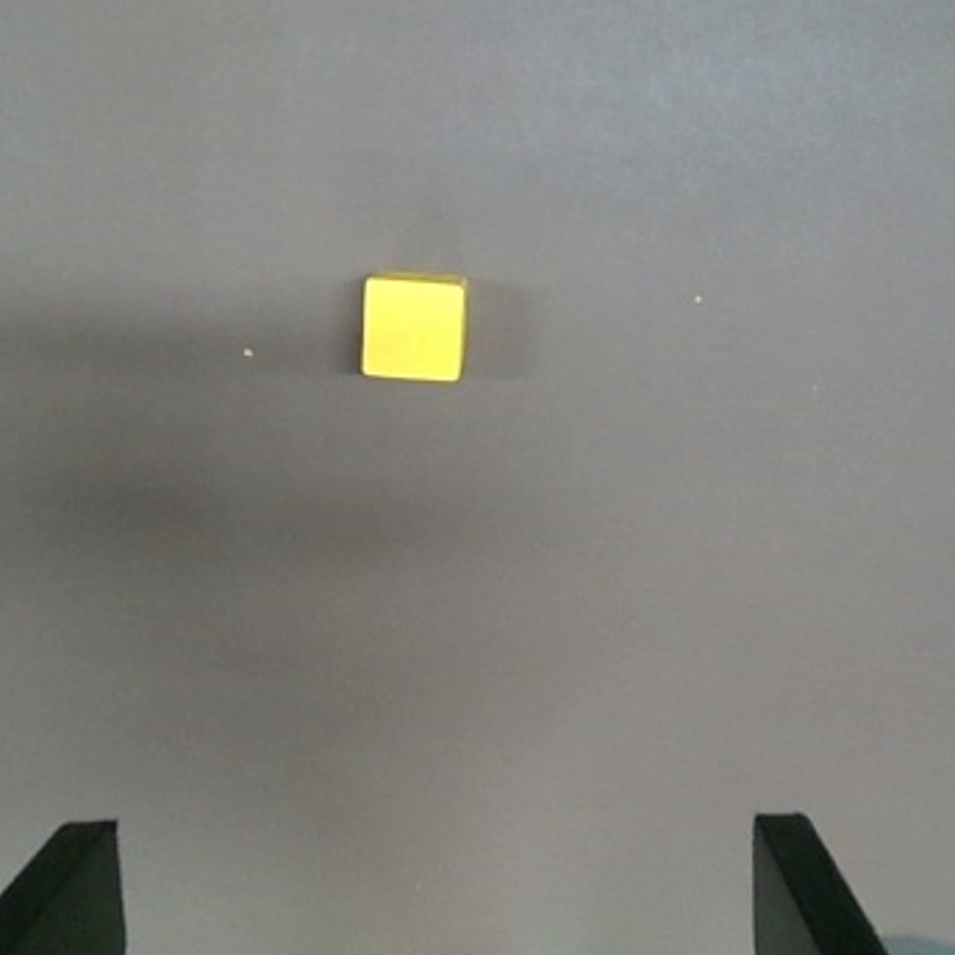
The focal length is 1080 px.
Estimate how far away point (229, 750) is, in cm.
65.0
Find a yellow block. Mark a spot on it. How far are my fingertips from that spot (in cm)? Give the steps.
Where the fingertips would meet: pixel (438, 836), depth ≈ 16.4 cm
Yellow block: pixel (412, 337), depth ≈ 53.9 cm
Ahead = object depth - fingertip depth = 53.9 - 16.4 = 37.5 cm
Right of the fingertips ≈ -3.8 cm
Down from the fingertips ≈ -11.4 cm
Straight-line distance = sqrt(ahead^2 + right^2 + down^2) = sqrt(37.5^2 + (-3.8)^2 + (-11.4)^2) = 39.4 cm
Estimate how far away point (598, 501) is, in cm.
60.8
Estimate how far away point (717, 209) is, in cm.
56.7
